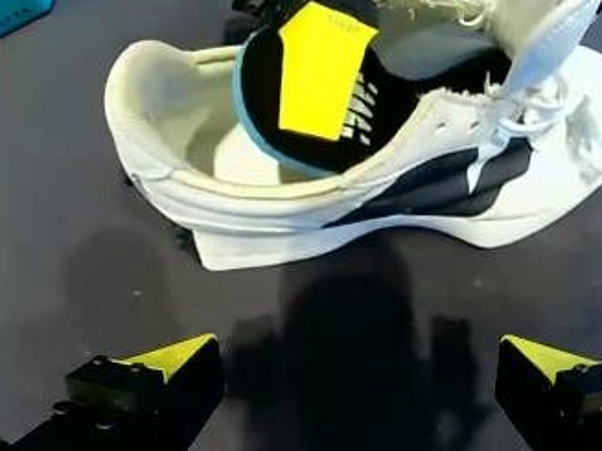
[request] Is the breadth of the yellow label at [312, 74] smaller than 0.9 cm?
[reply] No
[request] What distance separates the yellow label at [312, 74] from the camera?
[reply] 4 in
